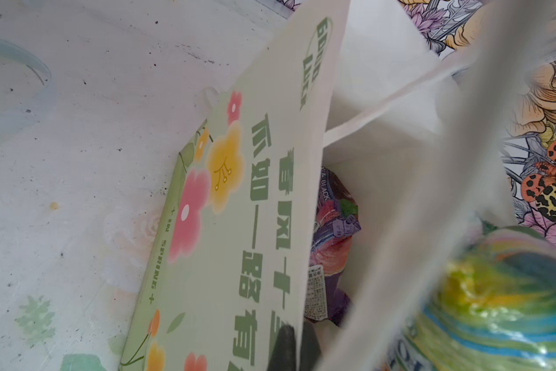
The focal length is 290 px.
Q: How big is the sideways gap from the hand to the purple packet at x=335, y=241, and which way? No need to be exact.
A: I'd say 3 cm right.
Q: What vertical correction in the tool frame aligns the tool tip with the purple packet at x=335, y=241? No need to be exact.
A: The gripper should go 6 cm down.
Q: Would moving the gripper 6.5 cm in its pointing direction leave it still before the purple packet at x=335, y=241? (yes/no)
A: yes
